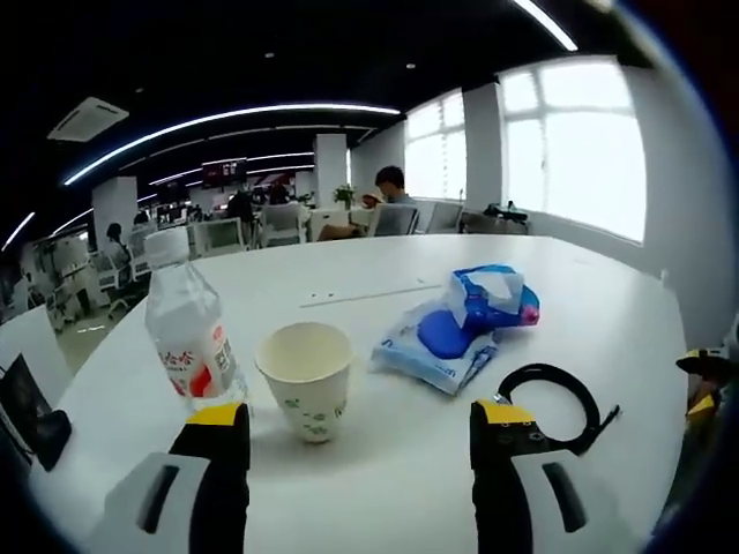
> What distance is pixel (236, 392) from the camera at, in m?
about 0.156 metres
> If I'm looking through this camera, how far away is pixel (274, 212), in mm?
about 2576 millimetres
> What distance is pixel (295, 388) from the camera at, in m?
about 0.139 metres
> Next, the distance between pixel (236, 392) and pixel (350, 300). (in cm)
about 30.4 centimetres
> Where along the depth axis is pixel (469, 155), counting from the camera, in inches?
about 108.3 inches
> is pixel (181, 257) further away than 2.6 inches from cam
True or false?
true
